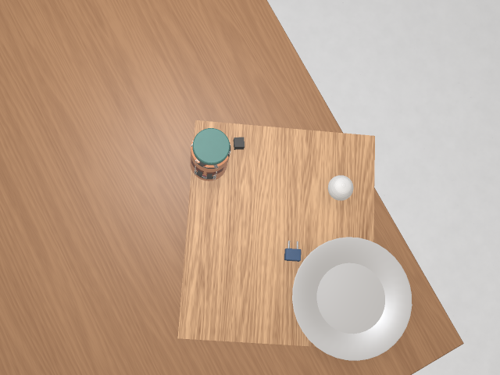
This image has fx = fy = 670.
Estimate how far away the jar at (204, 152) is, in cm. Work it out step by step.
Physical size: about 7.9 cm
Edge pixels: (190, 149), (228, 159)
Size in pixels = sqrt((228 - 190)^2 + (159 - 149)^2) = 39 px
Distance = focal length * physical size / size in pixels = 670 * 7.9 / 39 = 135.7 cm
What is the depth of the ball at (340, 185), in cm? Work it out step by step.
Physical size: about 5.5 cm
Edge pixels: (340, 175), (340, 200)
Size in pixels = 200 - 175 = 25 px
Distance = focal length * physical size / size in pixels = 670 * 5.5 / 25 = 147.4 cm
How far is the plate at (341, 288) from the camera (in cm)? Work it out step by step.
Physical size: about 26.4 cm
Edge pixels: (308, 255), (396, 342)
Size in pixels = sqrt((396 - 308)^2 + (342 - 255)^2) = 124 px
Distance = focal length * physical size / size in pixels = 670 * 26.4 / 124 = 142.6 cm
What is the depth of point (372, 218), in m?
1.508
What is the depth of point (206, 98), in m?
1.536
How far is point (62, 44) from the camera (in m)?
1.530
